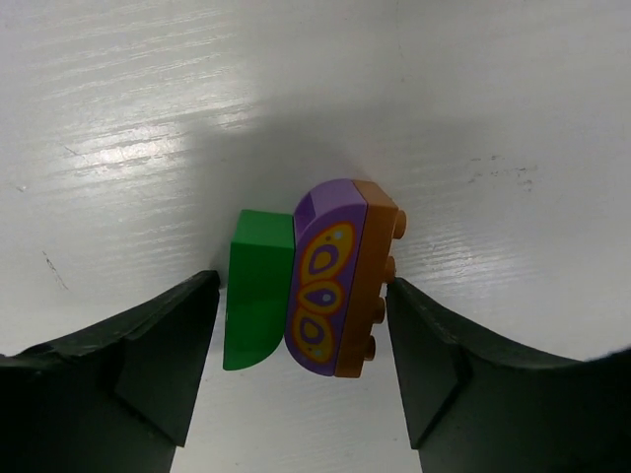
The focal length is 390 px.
Q1. Is the point at column 350, row 156 or the point at column 349, row 432 the nearer one?
A1. Going with the point at column 350, row 156.

Q2. what depth is the point at column 226, row 172 at
A2. Depth: 5.4 inches.

Q3. how about the point at column 600, row 93, is it farther than 2.4 inches from the camera
Return a boolean.
A3. True

Q4. Need the farther of the point at column 102, row 363 and the point at column 397, row 189 from the camera.
A4. The farther one is the point at column 397, row 189.

Q5. Give me the direct distance from the point at column 350, row 156 to the point at column 102, row 363.
A5. roughly 3.9 inches

Q6. Distance of the point at column 72, row 399 relative to the point at column 349, row 432?
A6. I get 6.0 inches.

Q7. How far do you reckon the point at column 600, row 93 is from the point at column 397, row 189?
A7. ~3.1 inches

